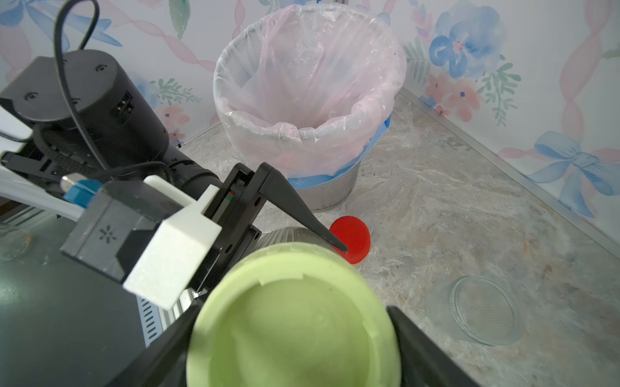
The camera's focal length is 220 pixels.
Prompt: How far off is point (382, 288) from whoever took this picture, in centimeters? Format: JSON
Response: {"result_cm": 42.6}

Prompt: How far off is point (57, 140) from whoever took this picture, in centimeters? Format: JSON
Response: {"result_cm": 14.9}

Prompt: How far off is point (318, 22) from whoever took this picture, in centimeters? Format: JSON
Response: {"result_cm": 37.4}

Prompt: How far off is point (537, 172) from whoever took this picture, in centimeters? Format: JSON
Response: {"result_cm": 47.1}

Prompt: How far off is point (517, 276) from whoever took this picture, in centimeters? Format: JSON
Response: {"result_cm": 40.3}

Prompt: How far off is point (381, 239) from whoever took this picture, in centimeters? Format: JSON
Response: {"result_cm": 46.7}

